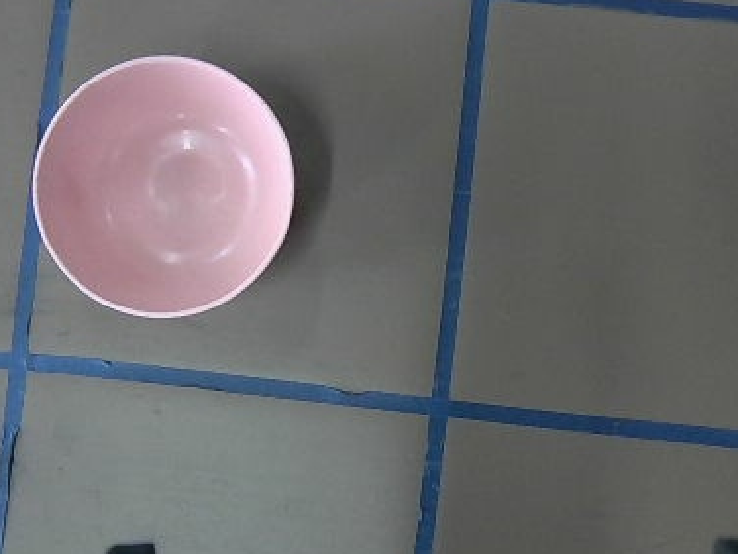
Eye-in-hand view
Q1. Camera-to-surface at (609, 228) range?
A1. 510 millimetres

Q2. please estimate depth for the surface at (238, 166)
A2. 505 millimetres

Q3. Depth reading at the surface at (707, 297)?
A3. 509 millimetres

